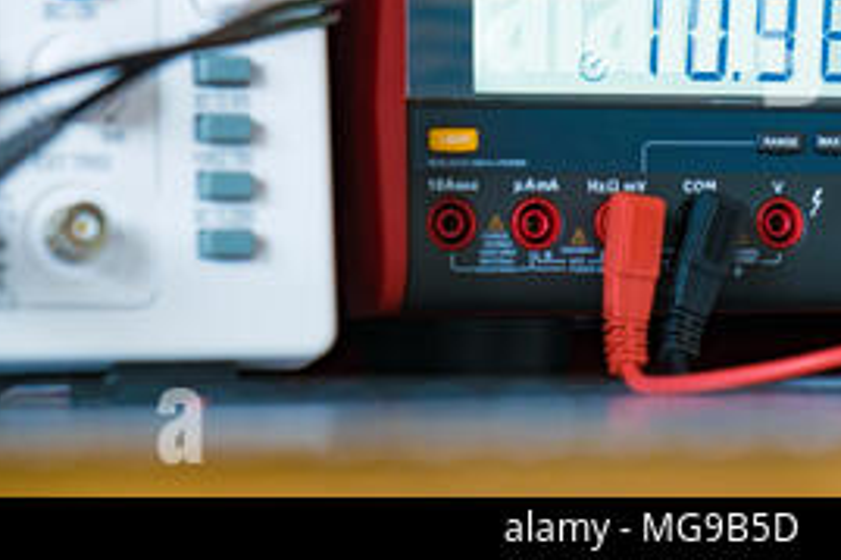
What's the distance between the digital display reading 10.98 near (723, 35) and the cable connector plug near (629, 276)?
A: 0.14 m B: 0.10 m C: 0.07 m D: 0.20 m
C
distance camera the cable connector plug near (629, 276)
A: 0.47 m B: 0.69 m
B
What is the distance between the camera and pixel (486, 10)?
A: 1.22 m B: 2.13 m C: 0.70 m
C
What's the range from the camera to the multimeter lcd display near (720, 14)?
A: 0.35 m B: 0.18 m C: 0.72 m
C
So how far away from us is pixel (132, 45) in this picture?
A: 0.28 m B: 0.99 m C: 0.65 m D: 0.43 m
C
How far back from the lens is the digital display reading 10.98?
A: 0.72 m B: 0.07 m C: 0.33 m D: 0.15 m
A
